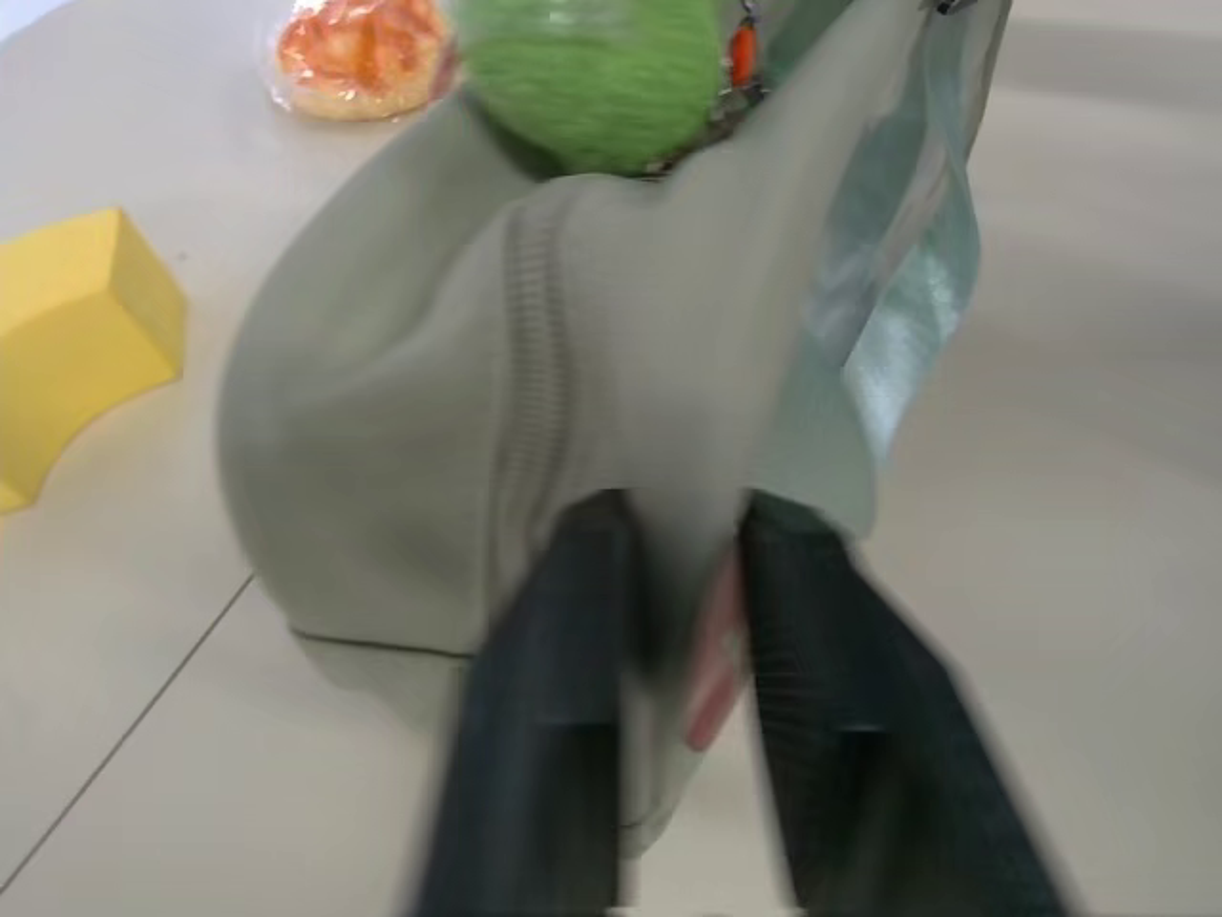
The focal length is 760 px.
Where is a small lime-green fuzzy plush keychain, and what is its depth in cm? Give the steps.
Position in the image: (608, 85)
Opposite edges: (470, 86), (720, 86)
Size in the image = 720 − 470 = 250 px
Real size ≈ 4.3 cm
Distance from the camera = focal length × real size / size in the image = 760 × 4.3 / 250 = 13.1 cm
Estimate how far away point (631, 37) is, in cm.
11.8
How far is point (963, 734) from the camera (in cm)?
6.2
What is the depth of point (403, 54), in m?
0.38
